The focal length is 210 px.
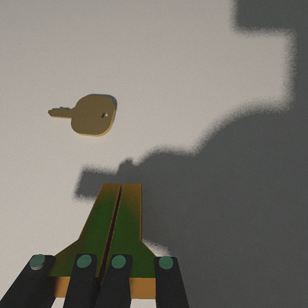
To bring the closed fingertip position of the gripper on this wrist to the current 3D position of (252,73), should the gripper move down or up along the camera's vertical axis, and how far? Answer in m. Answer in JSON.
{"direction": "up", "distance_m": 0.068}

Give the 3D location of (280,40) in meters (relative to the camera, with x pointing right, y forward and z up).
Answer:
(0.078, 0.132, 0.069)

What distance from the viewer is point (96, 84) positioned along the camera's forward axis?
0.470 feet

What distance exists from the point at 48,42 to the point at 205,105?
129mm

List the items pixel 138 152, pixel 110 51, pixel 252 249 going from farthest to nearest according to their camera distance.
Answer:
pixel 110 51 → pixel 138 152 → pixel 252 249

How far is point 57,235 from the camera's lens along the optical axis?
0.386 ft

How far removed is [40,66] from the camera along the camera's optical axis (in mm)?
156

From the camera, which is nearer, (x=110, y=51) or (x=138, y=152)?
(x=138, y=152)

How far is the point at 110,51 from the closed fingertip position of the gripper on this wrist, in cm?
10.0

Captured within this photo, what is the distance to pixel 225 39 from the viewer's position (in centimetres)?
13.8

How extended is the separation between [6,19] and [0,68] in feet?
0.161

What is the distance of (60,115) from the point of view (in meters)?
0.138

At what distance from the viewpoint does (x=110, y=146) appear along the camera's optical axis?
0.128 meters

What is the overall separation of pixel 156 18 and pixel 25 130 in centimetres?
11.9

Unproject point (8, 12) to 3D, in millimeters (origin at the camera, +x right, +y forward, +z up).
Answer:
(-121, 180, 119)

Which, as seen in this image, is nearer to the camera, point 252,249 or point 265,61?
point 252,249

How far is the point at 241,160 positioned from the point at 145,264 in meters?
0.073

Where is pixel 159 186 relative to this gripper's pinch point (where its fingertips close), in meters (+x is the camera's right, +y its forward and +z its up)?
(0.019, 0.005, 0.003)

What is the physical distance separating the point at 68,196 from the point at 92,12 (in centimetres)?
13.8

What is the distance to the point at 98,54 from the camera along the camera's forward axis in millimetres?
151

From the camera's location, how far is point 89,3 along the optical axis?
16.7 cm

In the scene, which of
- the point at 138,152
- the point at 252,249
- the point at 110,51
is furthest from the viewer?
the point at 110,51

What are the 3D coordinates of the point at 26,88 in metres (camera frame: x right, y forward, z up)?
(-0.090, 0.152, 0.047)

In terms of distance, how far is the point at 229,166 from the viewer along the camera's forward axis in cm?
11.4

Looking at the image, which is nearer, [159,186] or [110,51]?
[159,186]

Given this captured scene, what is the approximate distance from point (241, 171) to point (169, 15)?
11.9 centimetres
